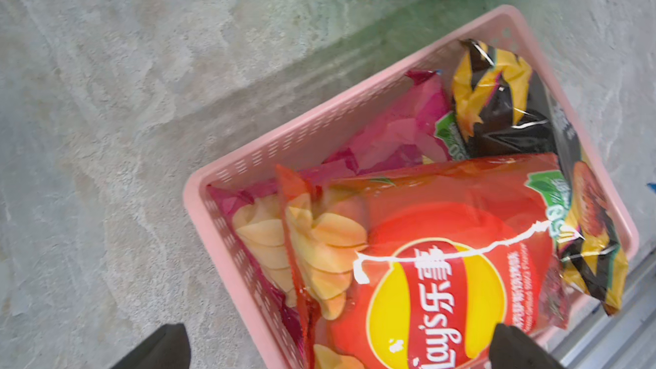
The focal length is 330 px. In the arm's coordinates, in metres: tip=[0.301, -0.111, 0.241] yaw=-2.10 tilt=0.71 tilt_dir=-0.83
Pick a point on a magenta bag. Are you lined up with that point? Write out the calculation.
Magenta bag: at (388, 135)
Where the gripper would land if lowered straight down: (304, 283)
Gap right in the picture: about 0.074 m
Gap up in the picture: about 0.091 m
Picture right, in the arm's axes = (cos(yaw), sin(yaw)) = (cos(-2.10), sin(-2.10)) = (-0.505, -0.863)
Picture up, in the arm's axes = (-sin(yaw), cos(yaw)) = (0.863, -0.505)
Move = gap right * picture right + gap up * picture up = 0.074 * (-0.505, -0.863) + 0.091 * (0.863, -0.505) = (0.041, -0.110) m
New position = tip + move = (0.301, -0.111) + (0.041, -0.110) = (0.342, -0.221) m
Distance to move = sqrt(0.041^2 + (-0.110)^2) = 0.117 m
Lined up (within 0.02 m)? 0.117 >= 0.02, so no
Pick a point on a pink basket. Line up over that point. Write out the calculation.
Pink basket: at (239, 164)
Where the gripper would land if lowered straight down: (304, 283)
Gap right in the picture: about -0.040 m
Gap up in the picture: about 0.068 m
Picture right, in the arm's axes = (cos(yaw), sin(yaw)) = (cos(-2.10), sin(-2.10)) = (-0.505, -0.863)
Picture up, in the arm's axes = (-sin(yaw), cos(yaw)) = (0.863, -0.505)
Move = gap right * picture right + gap up * picture up = -0.040 * (-0.505, -0.863) + 0.068 * (0.863, -0.505) = (0.079, 0.000) m
New position = tip + move = (0.301, -0.111) + (0.079, 0.000) = (0.380, -0.111) m
Distance to move = sqrt(0.079^2 + 0.000^2) = 0.079 m
Lined up before moving (within 0.02 m)? 0.079 >= 0.02, so no
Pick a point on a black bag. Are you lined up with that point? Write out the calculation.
Black bag: at (506, 103)
Where the gripper would land if lowered straight down: (304, 283)
Gap right in the picture: about 0.151 m
Gap up in the picture: about 0.107 m
Picture right, in the arm's axes = (cos(yaw), sin(yaw)) = (cos(-2.10), sin(-2.10)) = (-0.505, -0.863)
Picture up, in the arm's axes = (-sin(yaw), cos(yaw)) = (0.863, -0.505)
Move = gap right * picture right + gap up * picture up = 0.151 * (-0.505, -0.863) + 0.107 * (0.863, -0.505) = (0.016, -0.184) m
New position = tip + move = (0.301, -0.111) + (0.016, -0.184) = (0.317, -0.295) m
Distance to move = sqrt(0.016^2 + (-0.184)^2) = 0.185 m
Lined up (within 0.02 m)? 0.185 >= 0.02, so no
